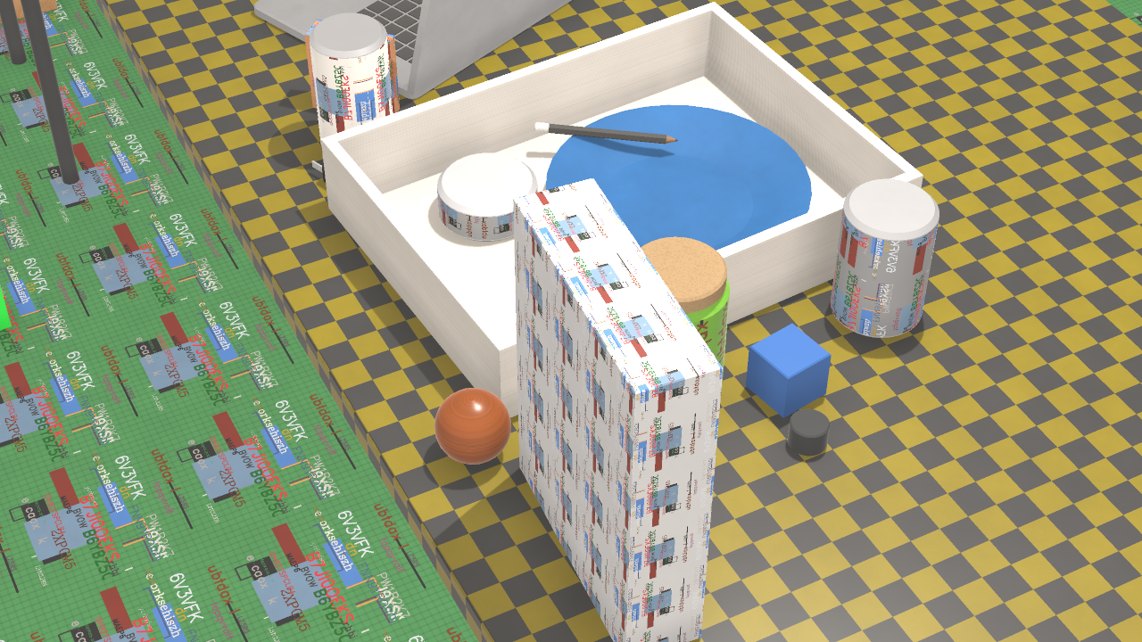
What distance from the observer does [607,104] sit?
1.70 m

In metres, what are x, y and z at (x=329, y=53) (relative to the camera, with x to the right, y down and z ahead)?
(-0.204, -0.226, 1.566)

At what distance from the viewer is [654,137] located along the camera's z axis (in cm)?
163.3

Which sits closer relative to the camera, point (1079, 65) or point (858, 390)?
point (858, 390)

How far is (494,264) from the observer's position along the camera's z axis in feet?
5.07

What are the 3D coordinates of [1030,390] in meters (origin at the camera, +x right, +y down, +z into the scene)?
(0.357, 0.054, 1.442)

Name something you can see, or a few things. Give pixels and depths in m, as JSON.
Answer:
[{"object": "box", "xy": [614, 414], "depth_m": 1.123}]

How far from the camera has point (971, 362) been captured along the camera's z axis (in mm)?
1465

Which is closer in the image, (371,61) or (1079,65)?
(371,61)

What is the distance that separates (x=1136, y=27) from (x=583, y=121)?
563mm

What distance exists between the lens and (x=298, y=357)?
2.79m

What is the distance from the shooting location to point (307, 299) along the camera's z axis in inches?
59.75

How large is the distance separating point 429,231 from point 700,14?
1.096 ft

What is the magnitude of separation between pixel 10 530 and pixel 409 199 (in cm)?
118.7

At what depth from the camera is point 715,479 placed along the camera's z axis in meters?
1.37

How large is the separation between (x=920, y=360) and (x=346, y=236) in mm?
490

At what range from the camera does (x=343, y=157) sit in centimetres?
153.4

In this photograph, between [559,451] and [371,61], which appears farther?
[371,61]
